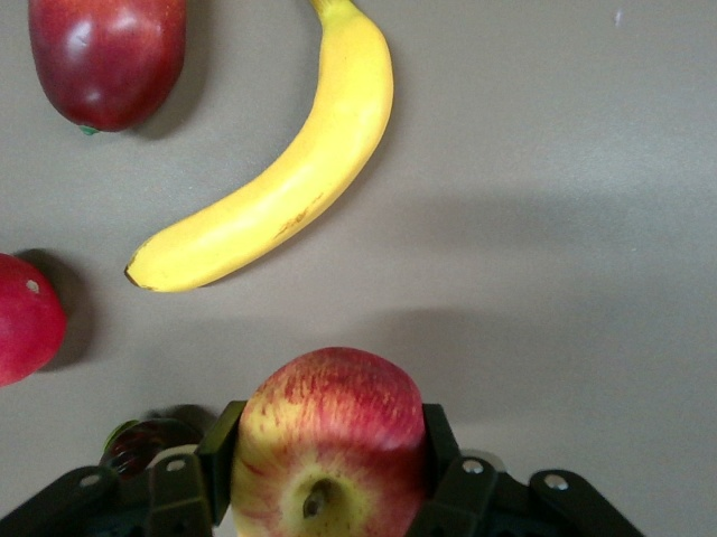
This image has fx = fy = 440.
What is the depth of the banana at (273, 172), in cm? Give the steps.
Real size ≈ 16.2 cm
Opposite edges: (194, 288), (376, 26)
Apparent size = sqrt((376 - 194)^2 + (288 - 26)^2) = 319 px
Distance = focal length * real size / apparent size = 440 * 16.2 / 319 = 22.3 cm
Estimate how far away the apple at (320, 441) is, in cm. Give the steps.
Real size ≈ 5.7 cm
Opposite edges: (238, 441), (426, 441)
Apparent size = 426 - 238 = 188 px
Distance = focal length * real size / apparent size = 440 * 5.7 / 188 = 13.3 cm
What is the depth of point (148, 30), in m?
0.199
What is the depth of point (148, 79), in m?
0.207
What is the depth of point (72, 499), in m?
0.097
